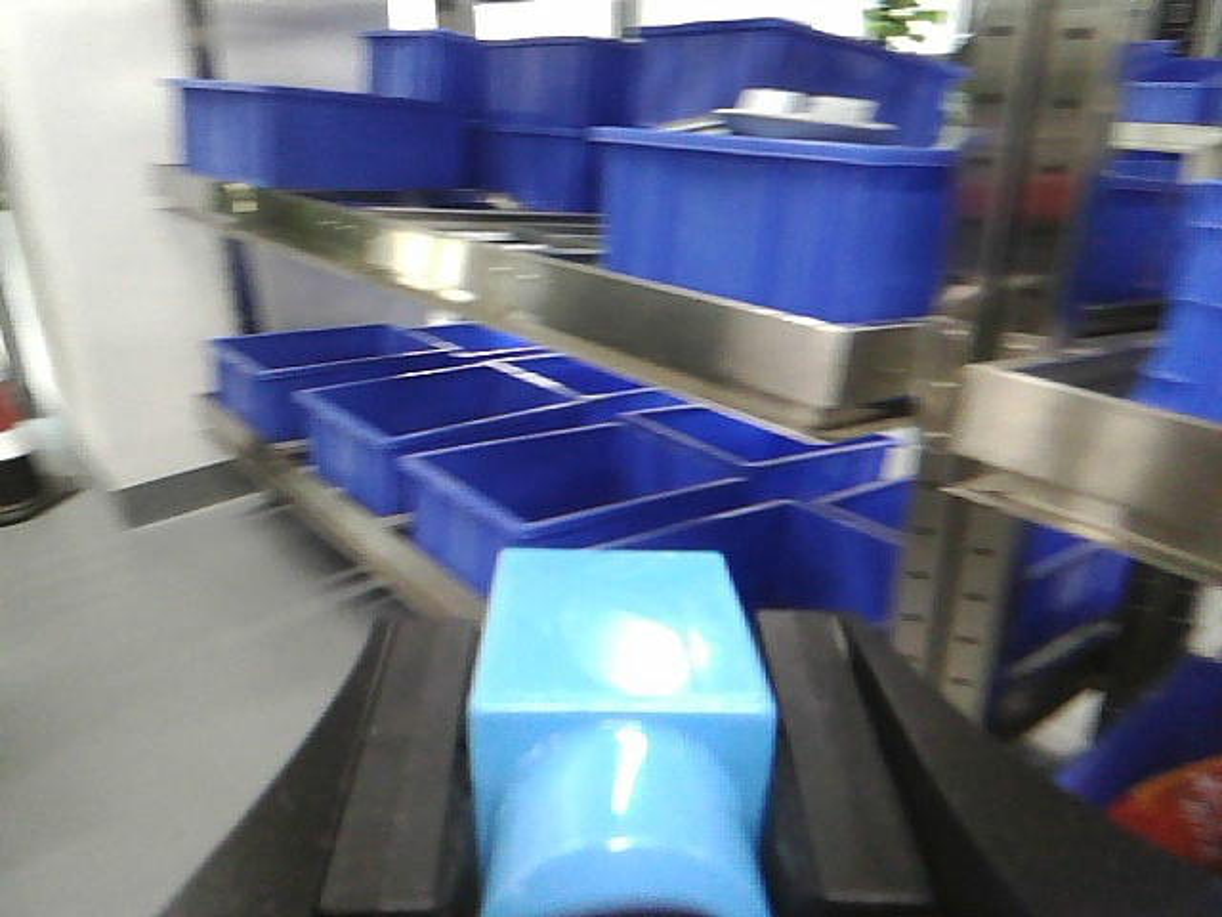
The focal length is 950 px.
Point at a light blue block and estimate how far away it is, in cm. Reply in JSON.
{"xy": [619, 736], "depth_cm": 9.2}
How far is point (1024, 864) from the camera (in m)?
0.069
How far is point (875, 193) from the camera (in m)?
0.803
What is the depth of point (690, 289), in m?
0.972
